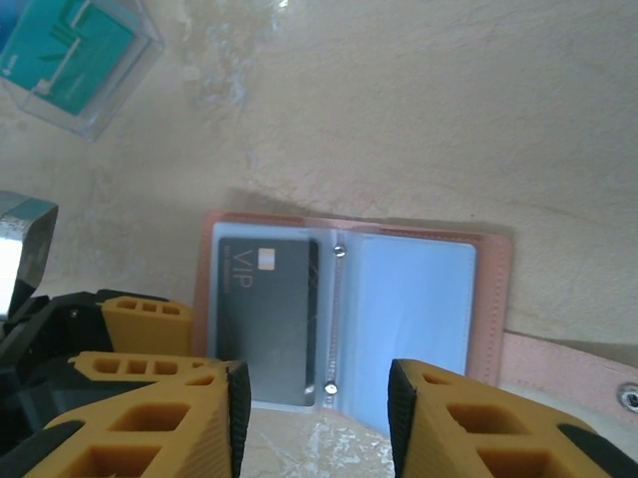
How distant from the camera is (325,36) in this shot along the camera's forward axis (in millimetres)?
207

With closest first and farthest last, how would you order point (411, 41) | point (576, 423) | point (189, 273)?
point (576, 423) → point (411, 41) → point (189, 273)

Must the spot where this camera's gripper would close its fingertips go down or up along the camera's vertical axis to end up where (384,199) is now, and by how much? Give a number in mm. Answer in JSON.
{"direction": "up", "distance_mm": 52}

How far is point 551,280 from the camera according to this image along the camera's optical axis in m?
0.16

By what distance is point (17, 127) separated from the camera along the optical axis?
0.37 metres

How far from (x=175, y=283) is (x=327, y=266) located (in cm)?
12.3

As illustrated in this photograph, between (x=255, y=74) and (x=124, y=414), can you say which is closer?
(x=124, y=414)

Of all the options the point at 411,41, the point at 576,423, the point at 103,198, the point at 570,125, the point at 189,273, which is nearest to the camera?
the point at 576,423

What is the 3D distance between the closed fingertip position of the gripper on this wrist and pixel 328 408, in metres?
0.14

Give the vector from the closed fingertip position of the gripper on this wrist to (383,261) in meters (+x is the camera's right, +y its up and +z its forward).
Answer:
(0.032, 0.022, 0.097)

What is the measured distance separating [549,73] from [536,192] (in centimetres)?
4.8

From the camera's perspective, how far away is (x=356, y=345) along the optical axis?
0.659 ft

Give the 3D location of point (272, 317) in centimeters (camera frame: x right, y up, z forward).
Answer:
(-2.3, -4.2, 20.5)

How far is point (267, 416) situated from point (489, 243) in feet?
0.53

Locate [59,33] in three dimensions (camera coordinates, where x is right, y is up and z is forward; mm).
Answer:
(-170, 135, 257)

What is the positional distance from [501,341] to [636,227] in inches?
2.65

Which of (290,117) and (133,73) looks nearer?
(290,117)

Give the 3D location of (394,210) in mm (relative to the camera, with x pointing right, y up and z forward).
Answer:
(38, 13, 192)

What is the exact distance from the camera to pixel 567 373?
15.8cm

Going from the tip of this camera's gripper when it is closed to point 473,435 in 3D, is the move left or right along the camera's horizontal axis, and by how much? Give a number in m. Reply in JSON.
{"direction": "right", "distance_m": 0.023}

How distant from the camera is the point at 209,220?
0.25 m

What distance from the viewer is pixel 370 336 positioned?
0.644ft

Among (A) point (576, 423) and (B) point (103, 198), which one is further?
(B) point (103, 198)

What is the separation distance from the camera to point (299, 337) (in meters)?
0.20

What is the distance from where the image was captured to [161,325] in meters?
0.22

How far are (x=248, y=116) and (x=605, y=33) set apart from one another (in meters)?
0.17

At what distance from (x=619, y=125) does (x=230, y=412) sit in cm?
16.8
